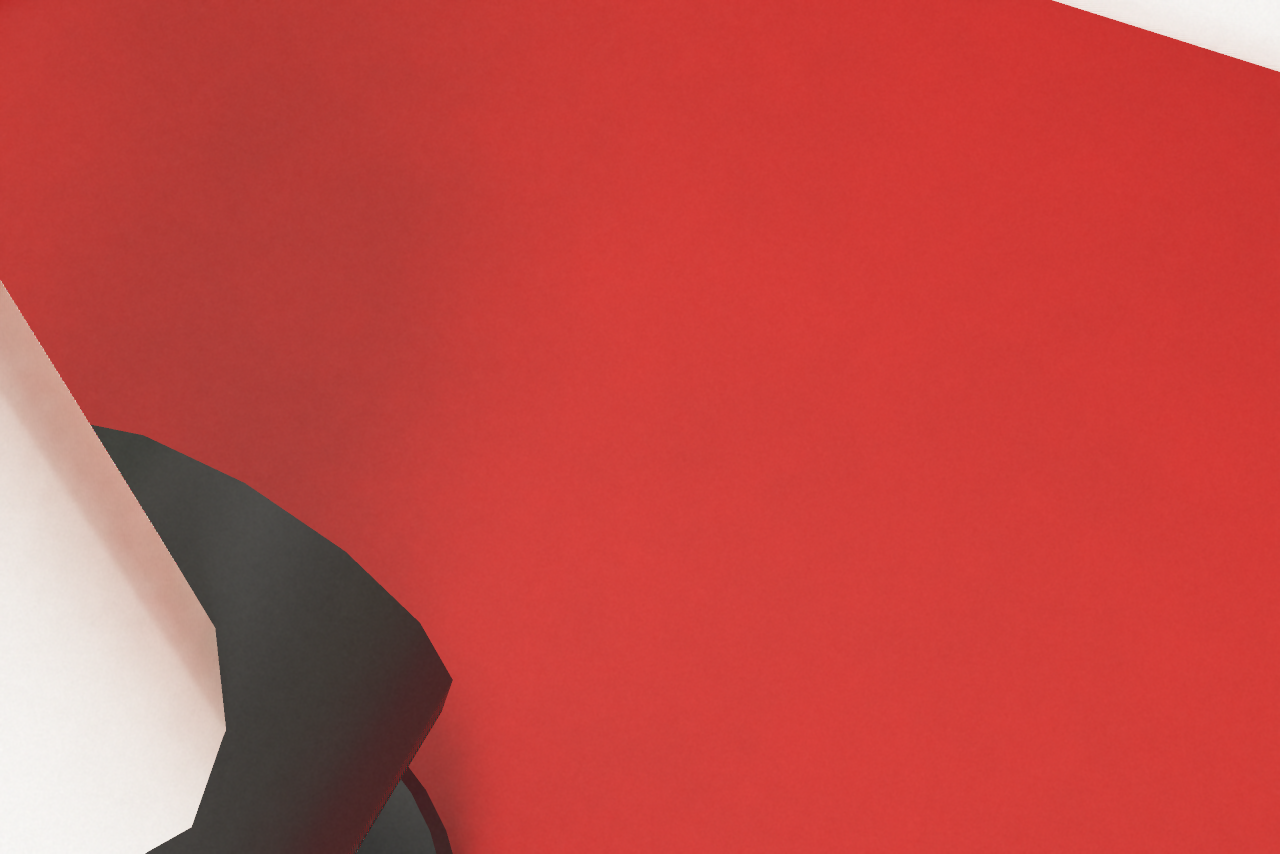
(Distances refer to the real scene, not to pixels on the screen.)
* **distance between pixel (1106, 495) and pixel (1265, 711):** 7.8 centimeters
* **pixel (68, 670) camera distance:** 33.1 centimeters
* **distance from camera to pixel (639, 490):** 61.0 centimeters
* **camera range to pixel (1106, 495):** 60.9 centimeters
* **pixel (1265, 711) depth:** 57.4 centimeters
